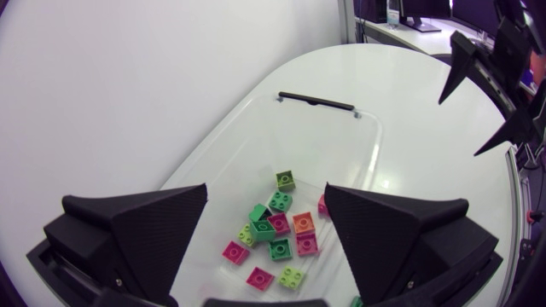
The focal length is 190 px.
lens-to-pixel x=353, y=80 distance (cm) = 55.7
distance camera to pixel x=366, y=35 (cm) = 110.2
pixel x=180, y=46 depth beyond pixel x=266, y=256 (cm) = 12.6
pixel x=233, y=285 camera range (cm) = 25.1
